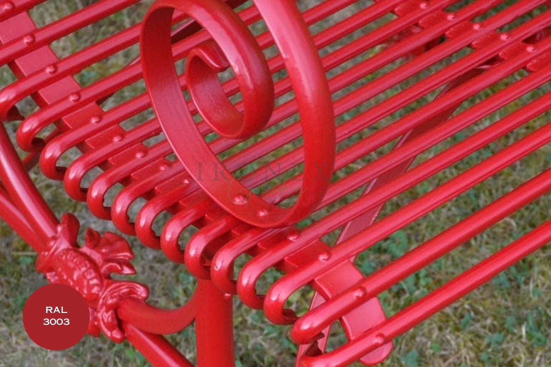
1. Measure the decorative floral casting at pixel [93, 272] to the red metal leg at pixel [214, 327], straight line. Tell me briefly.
Best guess: 0.14 m.
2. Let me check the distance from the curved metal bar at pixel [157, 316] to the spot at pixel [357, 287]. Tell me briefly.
Roughly 0.28 m.
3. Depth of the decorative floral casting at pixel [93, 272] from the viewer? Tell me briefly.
Roughly 1.29 m from the viewpoint.
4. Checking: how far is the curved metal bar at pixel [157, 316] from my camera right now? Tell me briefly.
Around 1.25 m.
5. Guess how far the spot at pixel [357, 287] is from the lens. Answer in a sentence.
The spot at pixel [357, 287] sits about 1.02 m away.
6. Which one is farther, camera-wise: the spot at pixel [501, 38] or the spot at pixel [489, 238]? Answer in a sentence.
The spot at pixel [489, 238] is the more distant one.
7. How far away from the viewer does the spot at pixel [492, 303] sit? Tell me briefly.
1.59 m or so.
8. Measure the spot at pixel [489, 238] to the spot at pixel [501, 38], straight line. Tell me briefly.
About 0.49 m, straight-line.
